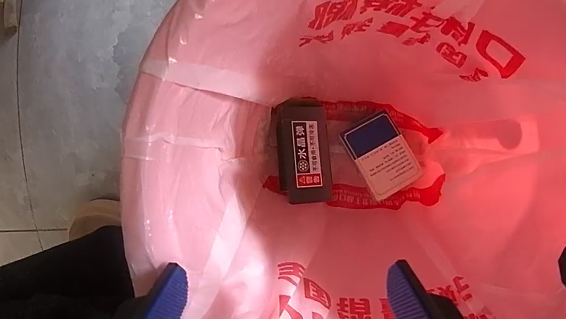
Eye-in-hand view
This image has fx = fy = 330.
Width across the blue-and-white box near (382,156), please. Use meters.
That'd be about 0.063 m.
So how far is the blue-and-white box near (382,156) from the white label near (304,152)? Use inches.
Best guess: 3.3 in.
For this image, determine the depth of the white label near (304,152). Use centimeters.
Estimated at 33.2 cm.
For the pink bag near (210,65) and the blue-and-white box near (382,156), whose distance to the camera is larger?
The blue-and-white box lies farther out.
